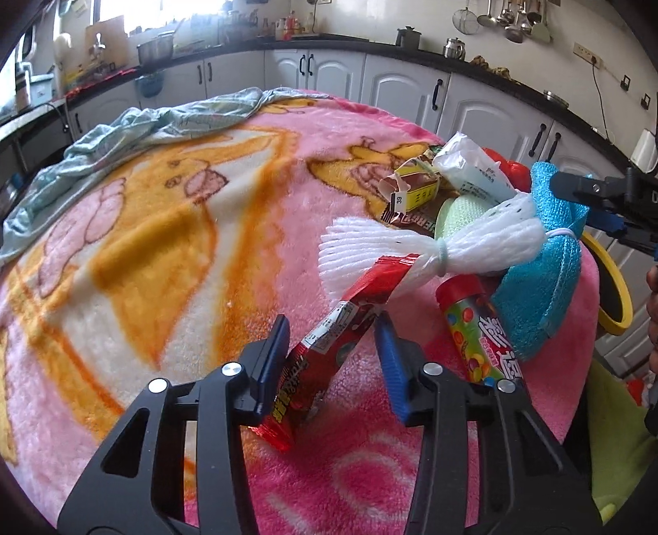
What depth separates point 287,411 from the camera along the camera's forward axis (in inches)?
3.66

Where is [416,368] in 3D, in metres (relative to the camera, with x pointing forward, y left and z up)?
(0.079, -0.031, -0.037)

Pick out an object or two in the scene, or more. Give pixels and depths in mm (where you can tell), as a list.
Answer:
- white foam net sleeve (423, 251)
- red snack wrapper (329, 350): 106 mm
- fuzzy pink blanket (164, 230): 179 mm
- candy tube (477, 333): 116 mm

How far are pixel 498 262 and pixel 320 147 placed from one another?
0.830 ft

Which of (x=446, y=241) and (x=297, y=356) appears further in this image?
(x=446, y=241)

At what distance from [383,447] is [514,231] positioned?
134mm

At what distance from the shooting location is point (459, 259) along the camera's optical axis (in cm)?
12.7

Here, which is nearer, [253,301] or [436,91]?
[253,301]

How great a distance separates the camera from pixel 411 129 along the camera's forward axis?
15.34 inches

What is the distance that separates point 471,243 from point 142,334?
20.5cm

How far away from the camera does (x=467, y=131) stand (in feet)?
2.367

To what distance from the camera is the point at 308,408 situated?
0.328ft

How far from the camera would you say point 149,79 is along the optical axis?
31.97 inches

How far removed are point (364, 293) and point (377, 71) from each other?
1106mm

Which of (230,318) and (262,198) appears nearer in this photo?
(230,318)

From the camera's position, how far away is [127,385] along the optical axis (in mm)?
100

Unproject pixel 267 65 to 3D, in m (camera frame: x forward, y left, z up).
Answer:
(1.252, 0.397, 1.282)

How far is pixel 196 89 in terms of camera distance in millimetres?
1082
